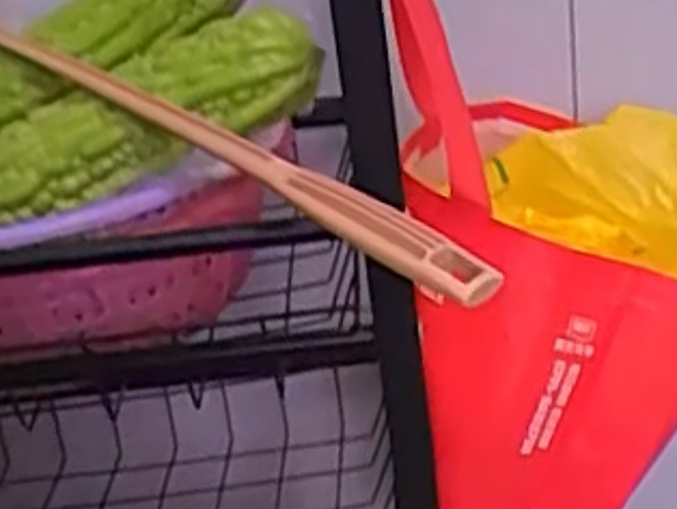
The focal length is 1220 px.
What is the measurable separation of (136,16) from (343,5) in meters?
0.143

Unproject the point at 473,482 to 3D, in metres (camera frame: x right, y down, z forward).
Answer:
(0.076, 0.130, 0.685)

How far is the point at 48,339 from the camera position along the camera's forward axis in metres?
0.570

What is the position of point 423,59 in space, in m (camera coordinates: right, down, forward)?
(0.044, -0.100, 0.635)

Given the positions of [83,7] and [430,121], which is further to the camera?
[430,121]

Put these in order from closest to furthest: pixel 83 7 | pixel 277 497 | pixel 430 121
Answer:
pixel 83 7 → pixel 430 121 → pixel 277 497

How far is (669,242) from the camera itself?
2.072 ft

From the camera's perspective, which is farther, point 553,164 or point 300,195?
point 553,164

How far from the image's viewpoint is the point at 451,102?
2.091 feet

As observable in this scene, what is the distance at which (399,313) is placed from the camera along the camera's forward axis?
0.563 metres

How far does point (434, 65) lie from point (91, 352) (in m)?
0.225

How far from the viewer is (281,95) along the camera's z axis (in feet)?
1.800

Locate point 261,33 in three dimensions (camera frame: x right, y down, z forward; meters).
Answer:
(-0.032, -0.095, 0.544)

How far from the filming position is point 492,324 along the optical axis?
0.645 metres

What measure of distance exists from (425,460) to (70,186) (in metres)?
0.216

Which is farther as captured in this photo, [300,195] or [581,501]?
[581,501]

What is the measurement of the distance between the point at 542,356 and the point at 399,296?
12.8cm

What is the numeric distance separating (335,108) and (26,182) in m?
0.247

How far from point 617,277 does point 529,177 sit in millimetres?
81

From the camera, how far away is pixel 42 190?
571 mm

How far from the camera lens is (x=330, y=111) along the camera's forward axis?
0.768 meters

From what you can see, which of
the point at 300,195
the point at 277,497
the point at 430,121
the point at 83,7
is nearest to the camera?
the point at 300,195

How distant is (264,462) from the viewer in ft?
2.883
